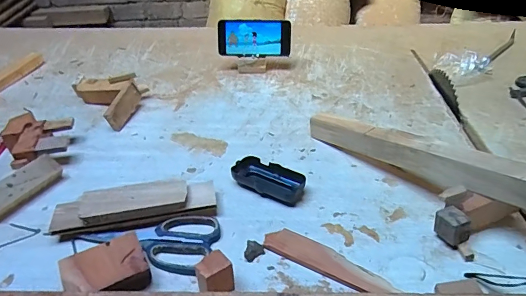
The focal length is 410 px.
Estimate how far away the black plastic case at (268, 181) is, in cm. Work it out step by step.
Edges: (231, 167), (303, 195)
Physical size across the view ~ 11.7 cm
Size in the image = sqrt((303 - 231)**2 + (195 - 167)**2) = 77 px
Distance = focal length * physical size / size in the image = 410 * 11.7 / 77 = 62.3 cm
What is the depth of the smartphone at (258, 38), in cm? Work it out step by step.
Edges: (217, 38), (291, 38)
Physical size across the view ~ 16.8 cm
Size in the image = 291 - 217 = 74 px
Distance = focal length * physical size / size in the image = 410 * 16.8 / 74 = 93.1 cm
